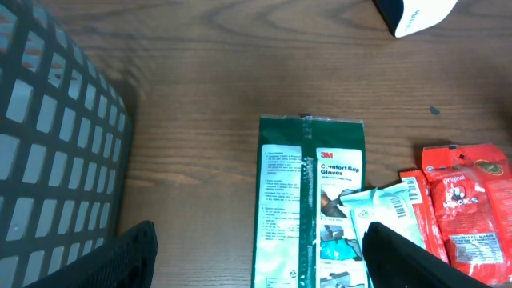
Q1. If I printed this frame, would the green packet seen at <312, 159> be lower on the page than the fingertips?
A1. no

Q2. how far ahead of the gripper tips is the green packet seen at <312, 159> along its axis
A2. 21.8 cm

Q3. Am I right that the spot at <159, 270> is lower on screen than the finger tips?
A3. yes

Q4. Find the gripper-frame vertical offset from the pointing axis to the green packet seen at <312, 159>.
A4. 9.1 cm down

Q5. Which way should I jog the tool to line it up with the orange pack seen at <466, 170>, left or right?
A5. right

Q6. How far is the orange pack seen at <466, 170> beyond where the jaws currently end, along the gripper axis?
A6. 19.0 cm

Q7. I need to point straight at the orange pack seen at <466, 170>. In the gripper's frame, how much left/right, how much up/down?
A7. 24.8 cm right; 9.1 cm down

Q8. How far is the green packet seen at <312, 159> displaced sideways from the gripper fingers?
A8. 6.9 cm right

